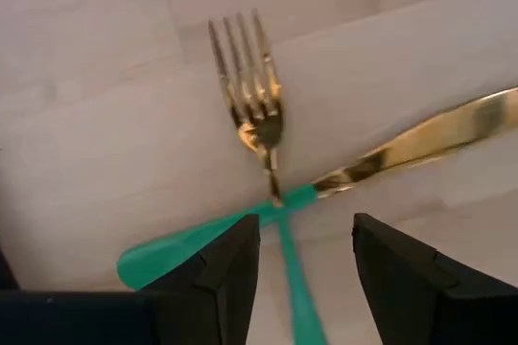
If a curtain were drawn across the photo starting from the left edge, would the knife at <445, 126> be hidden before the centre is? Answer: no
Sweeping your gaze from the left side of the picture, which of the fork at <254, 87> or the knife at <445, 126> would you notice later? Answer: the knife
